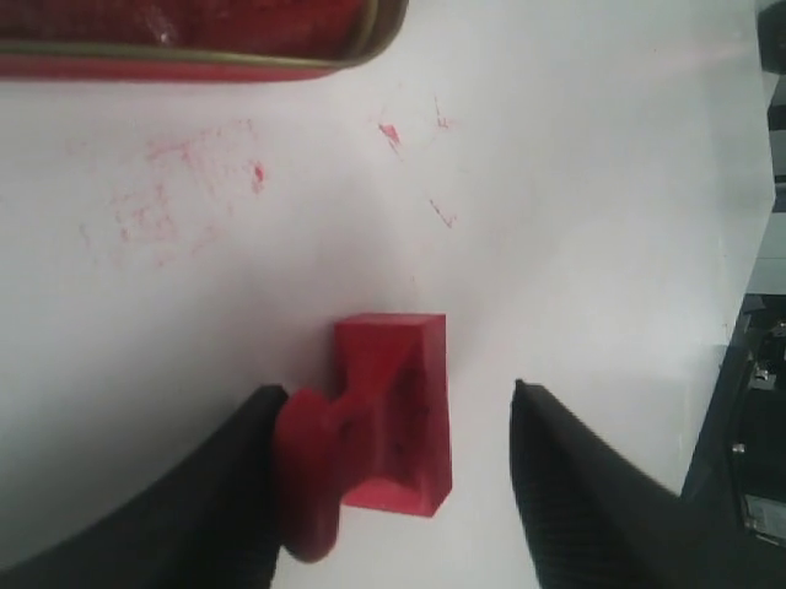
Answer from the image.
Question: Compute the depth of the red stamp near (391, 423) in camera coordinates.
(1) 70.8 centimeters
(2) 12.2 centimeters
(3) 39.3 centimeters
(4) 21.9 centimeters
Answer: 2

